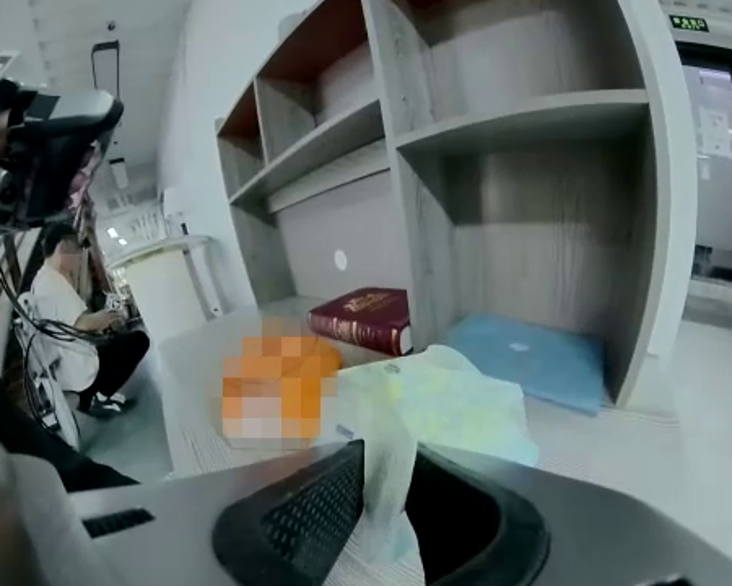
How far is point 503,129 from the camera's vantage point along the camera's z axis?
0.208 meters

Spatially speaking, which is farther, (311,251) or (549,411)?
(311,251)

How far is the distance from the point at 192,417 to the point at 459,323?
1.384ft

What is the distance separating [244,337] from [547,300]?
0.592m

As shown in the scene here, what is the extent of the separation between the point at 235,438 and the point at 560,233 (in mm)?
475

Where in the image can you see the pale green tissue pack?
[444, 401]

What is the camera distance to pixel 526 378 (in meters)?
0.225

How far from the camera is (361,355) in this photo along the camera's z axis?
361mm

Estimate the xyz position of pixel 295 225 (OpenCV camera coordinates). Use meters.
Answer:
(-0.205, -0.197, 0.707)

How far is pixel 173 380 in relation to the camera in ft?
1.291

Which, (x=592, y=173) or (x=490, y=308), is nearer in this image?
(x=592, y=173)

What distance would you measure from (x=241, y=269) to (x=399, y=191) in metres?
1.130

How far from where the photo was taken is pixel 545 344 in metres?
0.270

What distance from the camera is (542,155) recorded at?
0.834 ft

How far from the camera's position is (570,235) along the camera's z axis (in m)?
0.257

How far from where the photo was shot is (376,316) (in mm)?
384

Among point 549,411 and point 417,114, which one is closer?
point 549,411

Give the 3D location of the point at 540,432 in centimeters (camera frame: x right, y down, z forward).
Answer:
(15.7, 12.3, 16.8)
